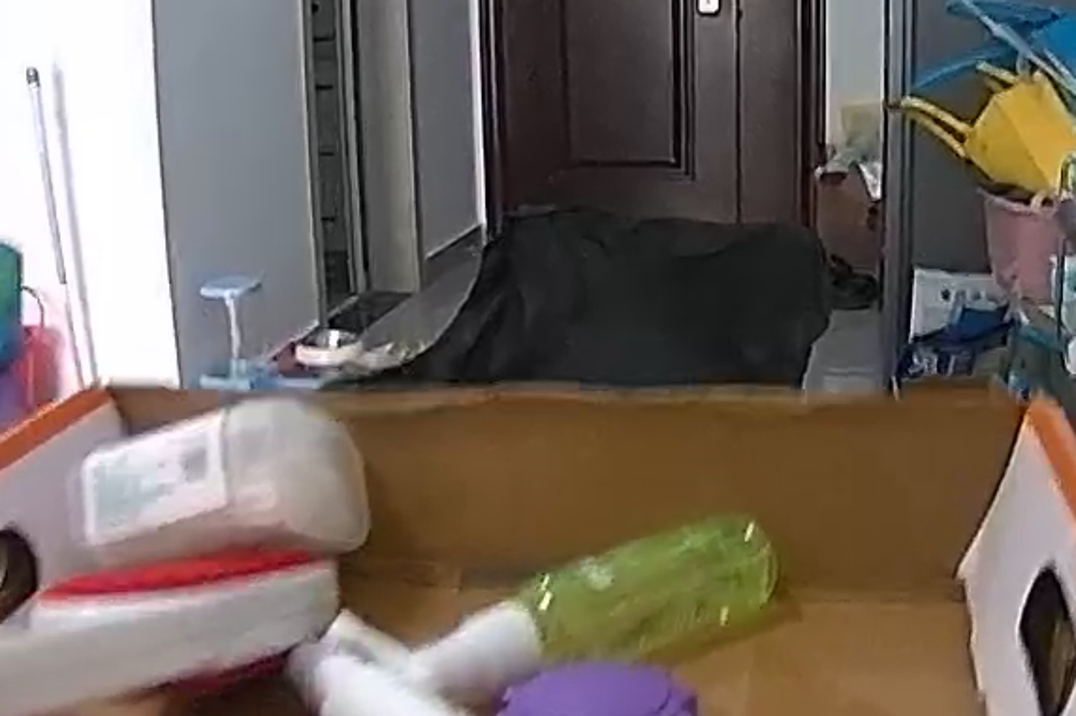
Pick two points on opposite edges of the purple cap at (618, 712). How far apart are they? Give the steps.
Physical size ≈ 5.2 cm
Edges: (497, 712), (696, 712)
Size in the image = 696 − 497 = 199 px
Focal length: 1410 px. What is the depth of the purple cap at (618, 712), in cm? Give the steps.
Distance = focal length × physical size / size in the image = 1410 × 5.2 / 199 = 36.8 cm
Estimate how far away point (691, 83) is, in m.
4.580
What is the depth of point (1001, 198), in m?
2.628
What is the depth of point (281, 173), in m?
3.245
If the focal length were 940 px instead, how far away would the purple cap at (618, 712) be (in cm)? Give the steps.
Distance = focal length × physical size / size in the image = 940 × 5.2 / 199 = 24.6 cm
